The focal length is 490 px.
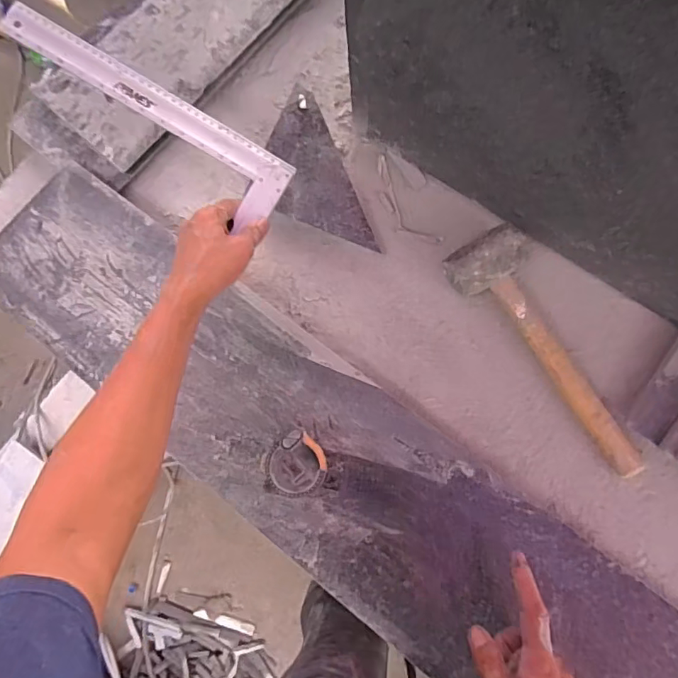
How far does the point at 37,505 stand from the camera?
332 mm

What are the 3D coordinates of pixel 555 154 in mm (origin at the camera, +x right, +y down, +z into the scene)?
(221, -187, 502)

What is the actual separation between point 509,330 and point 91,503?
50.8 centimetres

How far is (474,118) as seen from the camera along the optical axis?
0.531 meters

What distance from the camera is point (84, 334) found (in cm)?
65.1

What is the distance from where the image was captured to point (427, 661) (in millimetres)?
540

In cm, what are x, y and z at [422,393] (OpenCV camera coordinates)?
(10.8, 7.0, 63.6)

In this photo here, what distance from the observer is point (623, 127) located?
16.56 inches

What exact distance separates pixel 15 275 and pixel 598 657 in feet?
2.805

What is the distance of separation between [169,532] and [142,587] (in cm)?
15.2

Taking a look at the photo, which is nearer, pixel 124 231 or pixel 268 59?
pixel 124 231

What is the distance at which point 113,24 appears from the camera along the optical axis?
74.7cm

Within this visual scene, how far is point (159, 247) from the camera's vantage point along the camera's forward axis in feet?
2.205

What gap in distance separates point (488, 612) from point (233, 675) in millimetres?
999

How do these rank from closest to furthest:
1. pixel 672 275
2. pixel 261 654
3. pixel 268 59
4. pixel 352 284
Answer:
pixel 672 275 < pixel 352 284 < pixel 268 59 < pixel 261 654

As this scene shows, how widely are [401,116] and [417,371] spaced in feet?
1.049

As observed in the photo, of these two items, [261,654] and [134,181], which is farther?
[261,654]

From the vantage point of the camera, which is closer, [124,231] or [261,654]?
[124,231]

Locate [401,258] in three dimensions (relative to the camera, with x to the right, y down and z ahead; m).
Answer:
(0.086, -0.110, 0.672)

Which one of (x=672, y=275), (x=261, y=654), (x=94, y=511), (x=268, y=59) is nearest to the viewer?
(x=94, y=511)

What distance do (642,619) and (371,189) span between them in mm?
609

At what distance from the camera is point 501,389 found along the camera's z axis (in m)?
0.627

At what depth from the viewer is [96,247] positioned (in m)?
0.681
